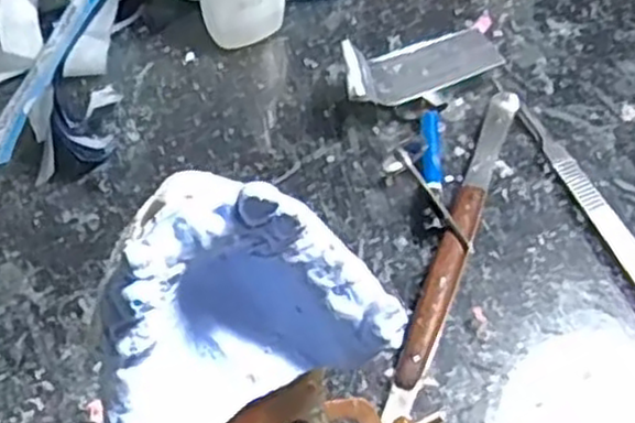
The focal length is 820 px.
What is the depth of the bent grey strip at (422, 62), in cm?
33.5
